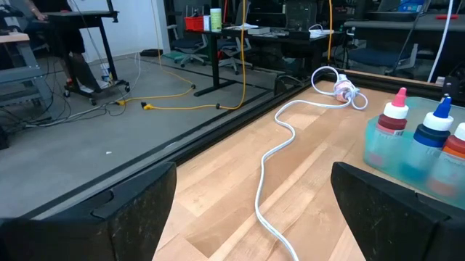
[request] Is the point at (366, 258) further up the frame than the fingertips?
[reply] No.
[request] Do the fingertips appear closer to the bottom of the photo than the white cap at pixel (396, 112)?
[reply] Yes.
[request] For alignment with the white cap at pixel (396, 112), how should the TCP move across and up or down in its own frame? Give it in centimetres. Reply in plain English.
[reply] Move the gripper 20.9 centimeters right and 2.6 centimeters down.
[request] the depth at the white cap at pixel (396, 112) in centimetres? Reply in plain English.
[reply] Approximately 31.7 centimeters.
